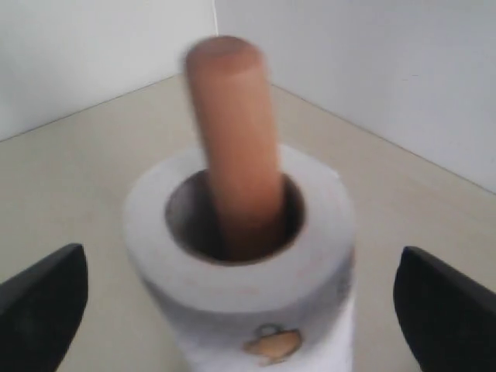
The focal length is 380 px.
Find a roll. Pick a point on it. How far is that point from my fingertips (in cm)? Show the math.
Where the fingertips would meet: at (245, 271), depth ≈ 12.0 cm
Roll: at (276, 310), depth ≈ 9.2 cm
Ahead = object depth - fingertip depth = 9.2 - 12.0 = -2.8 cm
Right of the fingertips ≈ 0.8 cm
Down from the fingertips ≈ 0.2 cm
Total distance = √(ahead² + right² + down²) = √((-2.8)² + 0.8² + 0.2²) = 2.9 cm
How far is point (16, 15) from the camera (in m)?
0.603
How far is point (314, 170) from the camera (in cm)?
12.9
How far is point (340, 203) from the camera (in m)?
0.115
